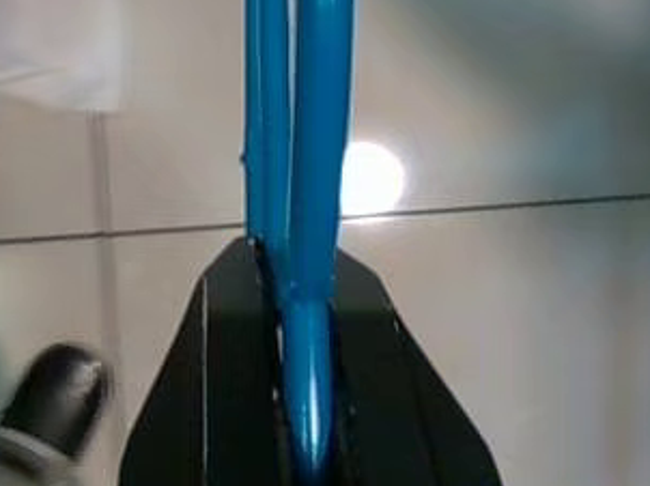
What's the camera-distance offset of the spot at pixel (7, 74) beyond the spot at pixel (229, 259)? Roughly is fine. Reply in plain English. Along the optical axis, the spot at pixel (7, 74) is offset behind the spot at pixel (229, 259) by 20 inches.
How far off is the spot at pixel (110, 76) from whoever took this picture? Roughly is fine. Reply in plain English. From where the picture was taken, the spot at pixel (110, 76) is about 24 inches away.
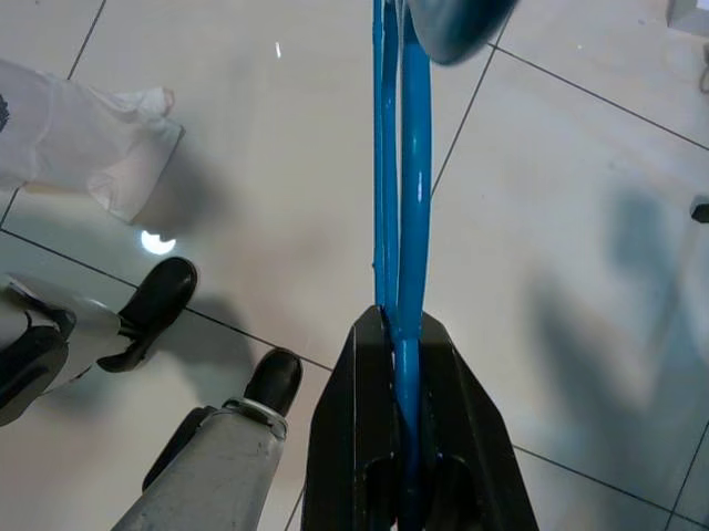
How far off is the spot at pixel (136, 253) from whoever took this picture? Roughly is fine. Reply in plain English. From where the picture was taken, the spot at pixel (136, 253) is about 26 inches away.
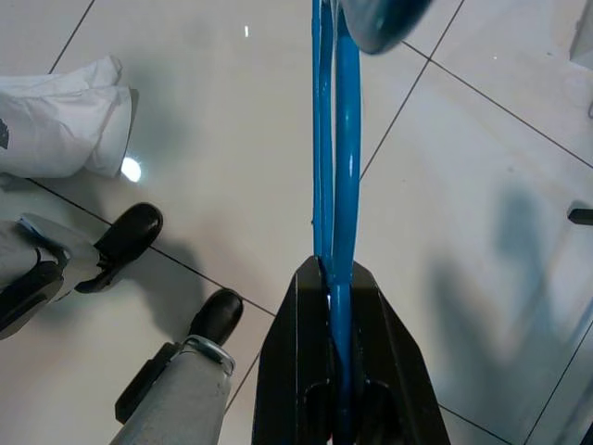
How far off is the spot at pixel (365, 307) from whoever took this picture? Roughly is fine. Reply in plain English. From where the picture was taken, the spot at pixel (365, 307) is about 3 inches away.
